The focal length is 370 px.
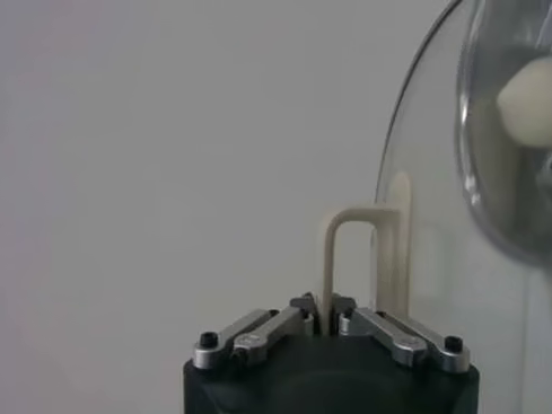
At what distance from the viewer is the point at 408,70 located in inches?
22.47

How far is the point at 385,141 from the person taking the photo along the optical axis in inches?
22.87

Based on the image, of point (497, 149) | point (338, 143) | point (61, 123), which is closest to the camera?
point (497, 149)

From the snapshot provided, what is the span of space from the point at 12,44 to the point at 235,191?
0.432m

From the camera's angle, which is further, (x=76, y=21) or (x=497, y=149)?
(x=76, y=21)

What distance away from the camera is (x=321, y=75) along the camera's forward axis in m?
0.597

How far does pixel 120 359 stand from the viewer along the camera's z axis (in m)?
0.637

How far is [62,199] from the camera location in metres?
0.645

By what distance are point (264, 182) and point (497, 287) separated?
407 millimetres

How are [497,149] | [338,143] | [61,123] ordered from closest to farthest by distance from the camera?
[497,149]
[338,143]
[61,123]

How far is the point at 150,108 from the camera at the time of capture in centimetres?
61.2

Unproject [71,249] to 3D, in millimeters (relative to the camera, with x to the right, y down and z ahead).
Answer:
(-338, 71, 644)

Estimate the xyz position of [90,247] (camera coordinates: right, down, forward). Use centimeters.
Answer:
(-30.3, 6.7, 63.7)

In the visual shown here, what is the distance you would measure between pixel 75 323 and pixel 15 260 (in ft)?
0.481

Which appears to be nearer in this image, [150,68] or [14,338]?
[150,68]

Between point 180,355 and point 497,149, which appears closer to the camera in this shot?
point 497,149

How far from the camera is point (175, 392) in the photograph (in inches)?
24.99

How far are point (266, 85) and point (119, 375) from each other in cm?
54.0

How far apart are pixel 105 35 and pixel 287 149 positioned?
34.5 cm

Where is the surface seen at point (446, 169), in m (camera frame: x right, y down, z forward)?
(0.269, -0.059, 0.564)

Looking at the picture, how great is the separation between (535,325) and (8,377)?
0.867 metres

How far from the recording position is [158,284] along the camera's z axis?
0.628m

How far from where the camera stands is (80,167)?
0.635 meters
